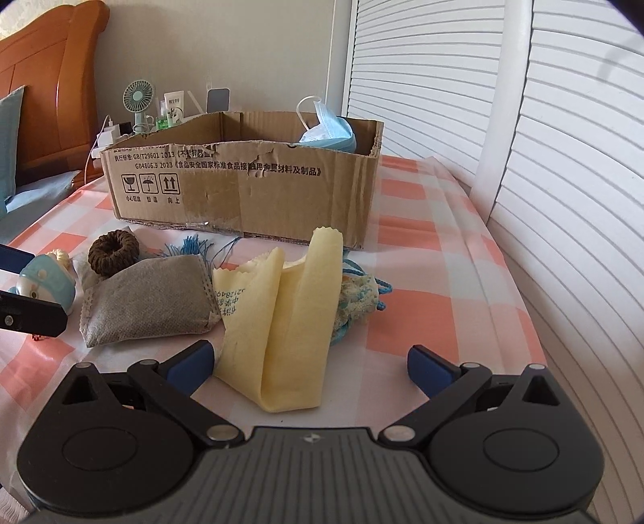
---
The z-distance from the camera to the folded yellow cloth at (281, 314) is 14.6 cm.
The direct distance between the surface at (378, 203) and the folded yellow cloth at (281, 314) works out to 20.4 cm.
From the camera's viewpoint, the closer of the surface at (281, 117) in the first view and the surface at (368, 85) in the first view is the surface at (281, 117) in the first view.
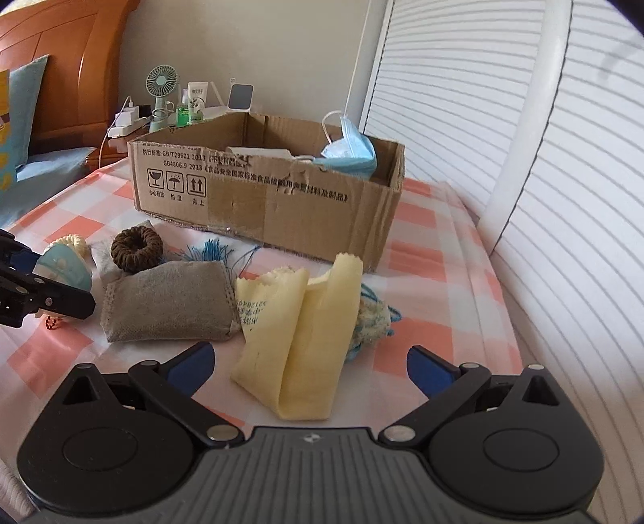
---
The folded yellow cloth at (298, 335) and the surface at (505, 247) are 33.8 cm apart.
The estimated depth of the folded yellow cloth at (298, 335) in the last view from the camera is 15.9 cm.
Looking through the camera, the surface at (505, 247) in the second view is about 34.7 cm away.
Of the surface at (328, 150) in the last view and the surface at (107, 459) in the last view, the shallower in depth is the surface at (107, 459) in the last view.
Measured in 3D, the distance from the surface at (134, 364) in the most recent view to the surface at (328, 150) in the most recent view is 36.1 cm.
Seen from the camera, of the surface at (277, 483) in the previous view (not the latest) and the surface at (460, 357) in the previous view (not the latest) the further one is the surface at (460, 357) in the previous view (not the latest).
